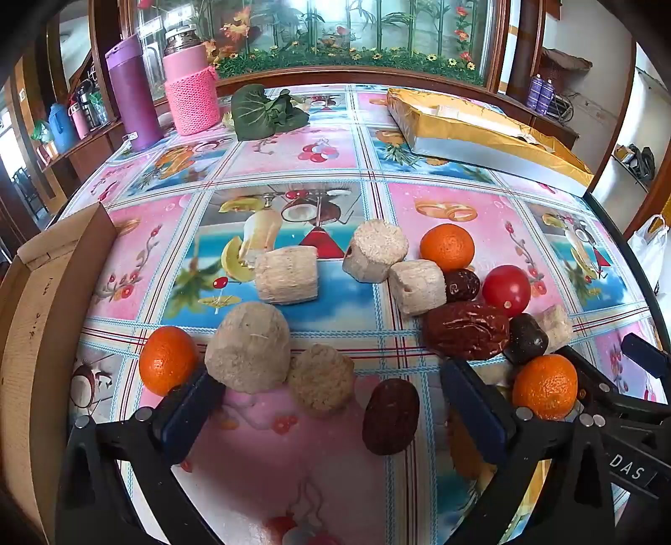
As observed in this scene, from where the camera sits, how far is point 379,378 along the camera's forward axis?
0.11 m

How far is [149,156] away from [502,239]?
0.45 metres

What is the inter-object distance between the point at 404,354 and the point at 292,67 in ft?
4.22

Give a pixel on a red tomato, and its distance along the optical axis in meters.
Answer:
(506, 289), 0.110 meters

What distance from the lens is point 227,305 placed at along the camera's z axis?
13.3 cm

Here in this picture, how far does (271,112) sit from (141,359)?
306 mm

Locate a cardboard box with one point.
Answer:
(45, 302)

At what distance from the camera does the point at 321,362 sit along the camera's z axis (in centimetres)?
9.7

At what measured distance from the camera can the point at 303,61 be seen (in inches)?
33.38

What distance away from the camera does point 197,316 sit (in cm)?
12.8

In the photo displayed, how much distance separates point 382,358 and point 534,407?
3.07 inches

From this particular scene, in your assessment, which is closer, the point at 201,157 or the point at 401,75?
the point at 201,157

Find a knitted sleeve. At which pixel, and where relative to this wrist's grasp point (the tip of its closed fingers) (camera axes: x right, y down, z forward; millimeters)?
(191, 90), offset (-205, -310, 120)

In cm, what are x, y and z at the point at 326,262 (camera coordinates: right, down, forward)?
(-0.5, -1.2, 15.1)

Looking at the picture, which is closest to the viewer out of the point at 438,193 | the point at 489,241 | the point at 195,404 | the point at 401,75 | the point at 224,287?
the point at 195,404

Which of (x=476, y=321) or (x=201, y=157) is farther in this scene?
(x=201, y=157)

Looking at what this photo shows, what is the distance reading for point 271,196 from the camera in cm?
18.8

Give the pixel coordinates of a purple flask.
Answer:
(132, 92)

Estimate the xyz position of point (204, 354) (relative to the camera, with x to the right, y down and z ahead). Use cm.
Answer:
(-6.6, 3.6, 11.5)

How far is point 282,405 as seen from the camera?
0.335 feet

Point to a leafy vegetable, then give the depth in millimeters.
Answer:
[262, 111], 259 millimeters

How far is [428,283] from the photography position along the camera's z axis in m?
0.11
